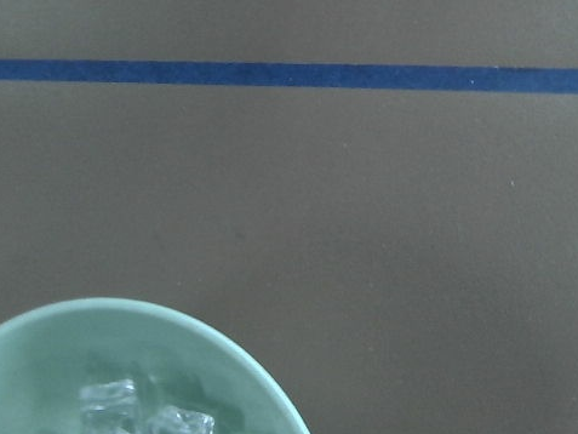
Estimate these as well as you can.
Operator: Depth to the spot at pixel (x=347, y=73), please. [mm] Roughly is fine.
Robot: 228 mm.
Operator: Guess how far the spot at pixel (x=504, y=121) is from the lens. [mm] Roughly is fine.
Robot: 214 mm.
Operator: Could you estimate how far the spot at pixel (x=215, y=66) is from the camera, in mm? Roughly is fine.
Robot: 239 mm.
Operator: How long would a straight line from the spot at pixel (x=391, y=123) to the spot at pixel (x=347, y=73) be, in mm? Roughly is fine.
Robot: 28 mm.
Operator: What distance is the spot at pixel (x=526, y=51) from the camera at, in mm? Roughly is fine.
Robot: 217 mm.
